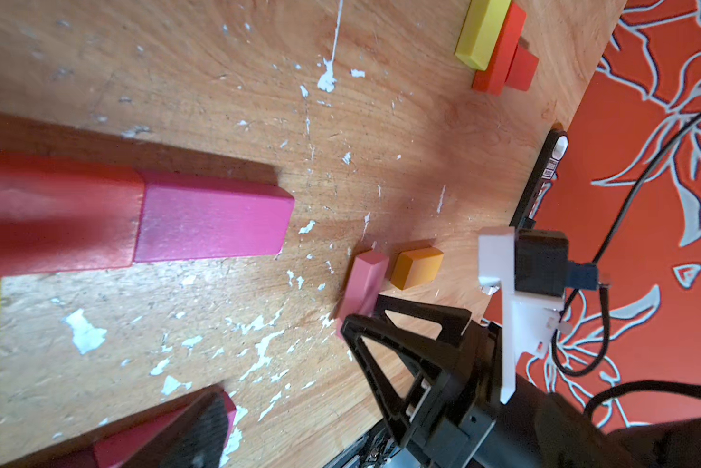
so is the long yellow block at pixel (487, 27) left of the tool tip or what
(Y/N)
N
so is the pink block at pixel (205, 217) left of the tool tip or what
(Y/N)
Y
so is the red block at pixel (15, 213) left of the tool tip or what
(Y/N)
Y
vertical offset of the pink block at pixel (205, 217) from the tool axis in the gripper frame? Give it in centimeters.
3.6 cm up
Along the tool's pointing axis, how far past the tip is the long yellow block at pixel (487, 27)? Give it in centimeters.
18.7 cm
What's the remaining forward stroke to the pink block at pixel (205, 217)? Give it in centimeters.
4.8 cm
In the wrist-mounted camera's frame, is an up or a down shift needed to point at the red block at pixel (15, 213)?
up
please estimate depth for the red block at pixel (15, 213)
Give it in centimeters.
8.3 cm
